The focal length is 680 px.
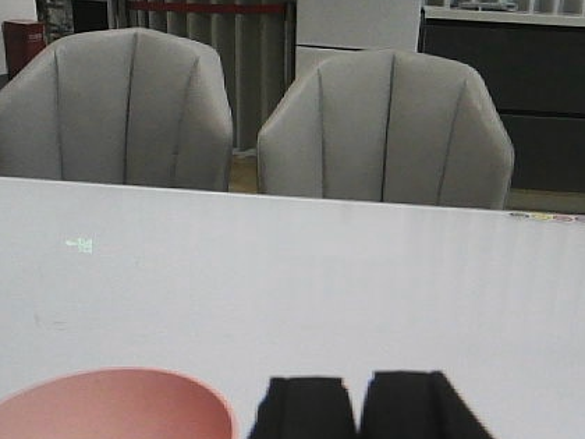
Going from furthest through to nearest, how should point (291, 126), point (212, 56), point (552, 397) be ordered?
point (212, 56)
point (291, 126)
point (552, 397)

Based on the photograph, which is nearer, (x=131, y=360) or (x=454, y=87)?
(x=131, y=360)

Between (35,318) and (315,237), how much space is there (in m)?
0.318

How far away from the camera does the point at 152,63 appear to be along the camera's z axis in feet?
4.657

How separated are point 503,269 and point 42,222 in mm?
521

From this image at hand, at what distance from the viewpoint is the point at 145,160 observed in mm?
1431

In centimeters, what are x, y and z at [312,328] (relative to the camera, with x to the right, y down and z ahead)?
(1.7, 9.2, 57.9)

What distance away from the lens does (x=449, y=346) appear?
1.821ft

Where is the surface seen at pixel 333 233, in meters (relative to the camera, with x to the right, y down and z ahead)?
(0.048, 0.016, 0.805)

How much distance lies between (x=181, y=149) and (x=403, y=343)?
0.907 metres

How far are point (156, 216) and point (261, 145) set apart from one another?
17.99 inches

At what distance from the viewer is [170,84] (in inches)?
55.00

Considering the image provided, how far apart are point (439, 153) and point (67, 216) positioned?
72.7cm

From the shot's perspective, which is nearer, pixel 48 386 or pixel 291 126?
pixel 48 386

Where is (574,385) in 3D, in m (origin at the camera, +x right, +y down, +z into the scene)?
(0.212, 0.125, 0.503)

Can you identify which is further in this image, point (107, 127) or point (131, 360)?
point (107, 127)

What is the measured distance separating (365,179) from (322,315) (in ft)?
2.546

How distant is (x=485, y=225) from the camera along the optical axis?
2.781ft

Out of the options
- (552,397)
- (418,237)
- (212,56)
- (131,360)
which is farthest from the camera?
(212,56)

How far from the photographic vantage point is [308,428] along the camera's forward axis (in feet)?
0.330

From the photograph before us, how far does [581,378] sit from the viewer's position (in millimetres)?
512

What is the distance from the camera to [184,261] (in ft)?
2.333

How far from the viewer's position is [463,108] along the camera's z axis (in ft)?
4.166
